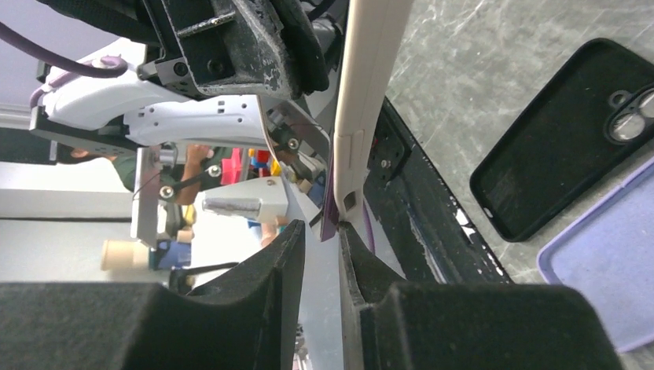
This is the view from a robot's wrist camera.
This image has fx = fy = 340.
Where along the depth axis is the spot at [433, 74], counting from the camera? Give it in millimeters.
388 mm

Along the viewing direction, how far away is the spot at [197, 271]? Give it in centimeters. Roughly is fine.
262 cm

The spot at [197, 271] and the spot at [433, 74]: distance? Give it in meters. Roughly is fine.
2.61 m

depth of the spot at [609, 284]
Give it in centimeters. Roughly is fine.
21 cm

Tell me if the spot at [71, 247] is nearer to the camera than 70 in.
no

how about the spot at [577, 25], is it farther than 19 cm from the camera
yes

